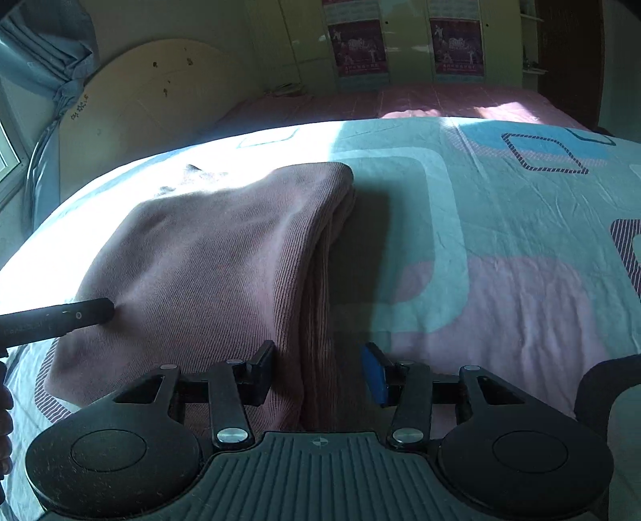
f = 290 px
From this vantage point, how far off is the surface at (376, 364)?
~0.106 metres
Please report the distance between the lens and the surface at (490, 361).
~0.146 metres
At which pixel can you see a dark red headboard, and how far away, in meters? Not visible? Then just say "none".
none
